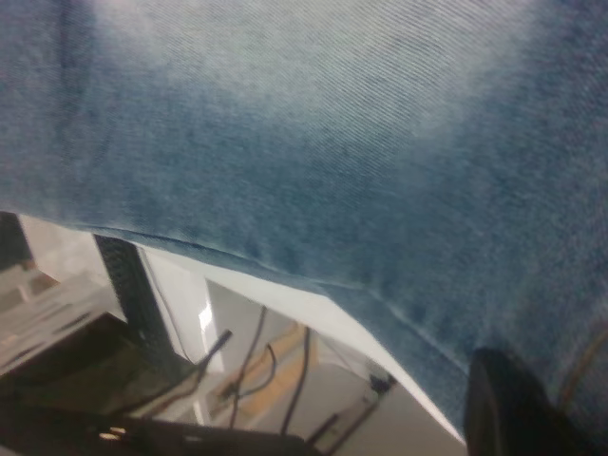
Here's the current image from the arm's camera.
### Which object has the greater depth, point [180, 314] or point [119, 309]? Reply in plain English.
Comparing point [119, 309] and point [180, 314], the more distant object is point [119, 309].

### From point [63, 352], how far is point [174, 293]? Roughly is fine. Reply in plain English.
The distance separating point [63, 352] and point [174, 293] is roughly 0.4 m.

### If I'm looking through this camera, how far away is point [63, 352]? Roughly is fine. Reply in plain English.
The range from the camera to point [63, 352] is 1.3 m.

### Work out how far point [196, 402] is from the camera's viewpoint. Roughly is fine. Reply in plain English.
Point [196, 402] lies at roughly 1.2 m from the camera.

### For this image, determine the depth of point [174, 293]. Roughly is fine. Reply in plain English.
By my estimate, point [174, 293] is 1.1 m from the camera.

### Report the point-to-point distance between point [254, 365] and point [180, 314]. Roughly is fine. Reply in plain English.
Point [254, 365] and point [180, 314] are 0.2 m apart.

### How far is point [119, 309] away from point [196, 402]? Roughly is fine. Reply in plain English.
A straight line from point [119, 309] to point [196, 402] would be 0.3 m long.

